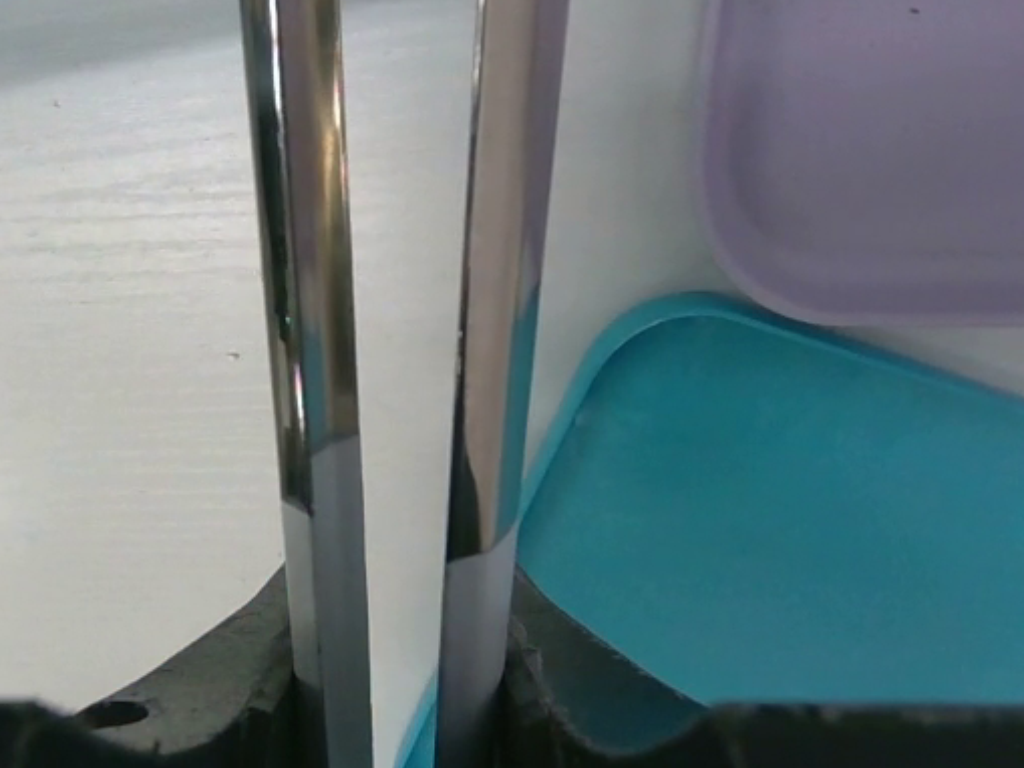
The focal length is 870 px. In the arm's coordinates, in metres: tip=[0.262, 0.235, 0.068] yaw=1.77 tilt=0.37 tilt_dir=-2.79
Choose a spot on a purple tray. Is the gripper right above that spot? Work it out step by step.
Purple tray: at (986, 123)
Going straight down, the gripper lands at: (418, 393)
Error right in the picture ≈ 0.105 m
Error up in the picture ≈ 0.061 m
Picture right, in the arm's axes = (cos(yaw), sin(yaw)) = (cos(1.77), sin(1.77)) = (-0.198, 0.980)
Picture up, in the arm's axes = (-sin(yaw), cos(yaw)) = (-0.980, -0.198)
Move = error right × picture right + error up × picture up = 0.105 × (-0.198, 0.980) + 0.061 × (-0.980, -0.198) = (-0.081, 0.091) m
New position = tip + move = (0.262, 0.235) + (-0.081, 0.091) = (0.181, 0.326) m
Length of the move = √((-0.081)² + 0.091²) = 0.122 m
Lined up (within 0.02 m)? 0.122 ≥ 0.02, so no
